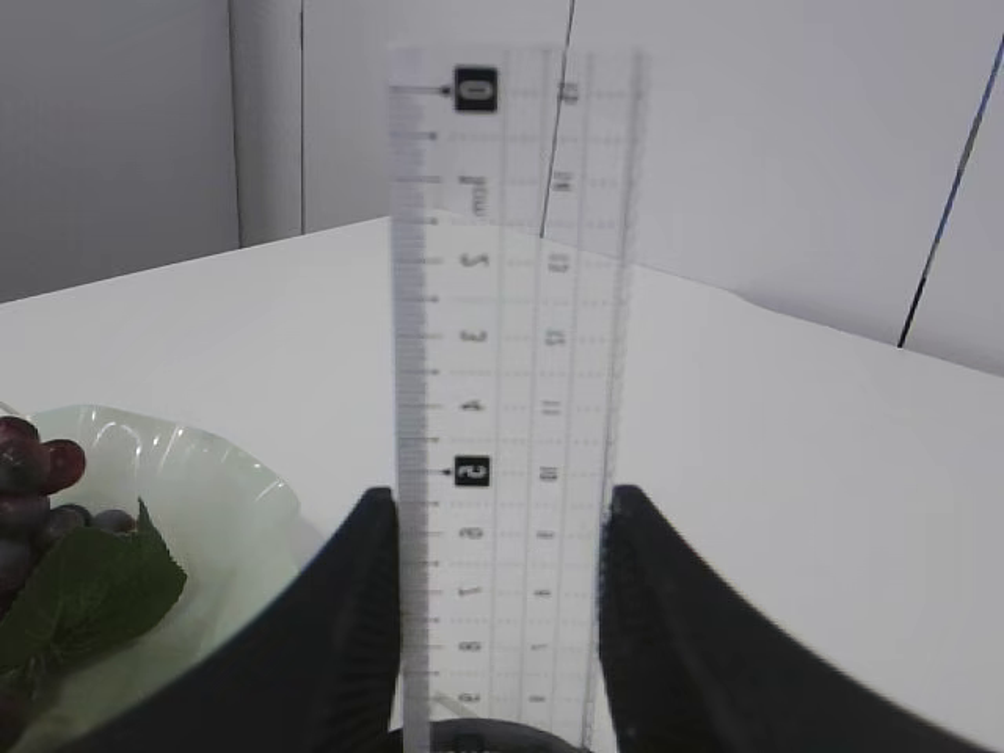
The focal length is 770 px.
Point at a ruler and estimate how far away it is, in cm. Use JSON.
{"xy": [510, 394], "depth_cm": 10.4}
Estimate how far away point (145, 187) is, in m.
1.062
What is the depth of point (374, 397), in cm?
52.6
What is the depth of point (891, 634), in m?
0.369
